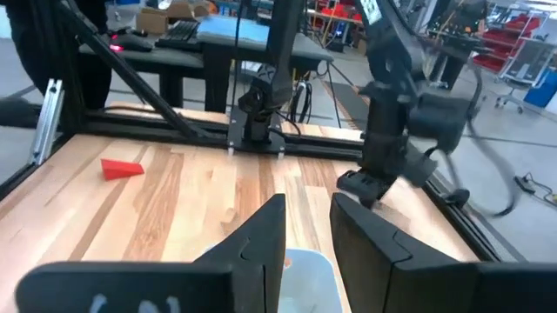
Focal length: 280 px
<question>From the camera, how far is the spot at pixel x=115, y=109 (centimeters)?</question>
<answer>64.3 cm</answer>
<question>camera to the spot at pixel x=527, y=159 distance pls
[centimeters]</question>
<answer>311.7 cm</answer>
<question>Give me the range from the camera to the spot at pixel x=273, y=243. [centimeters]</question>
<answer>7.0 cm</answer>
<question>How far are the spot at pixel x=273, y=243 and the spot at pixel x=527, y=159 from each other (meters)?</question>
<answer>4.112 m</answer>
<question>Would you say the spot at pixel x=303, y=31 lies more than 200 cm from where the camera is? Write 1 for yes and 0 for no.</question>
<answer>0</answer>
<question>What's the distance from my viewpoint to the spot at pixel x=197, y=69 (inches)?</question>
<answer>36.0 in</answer>
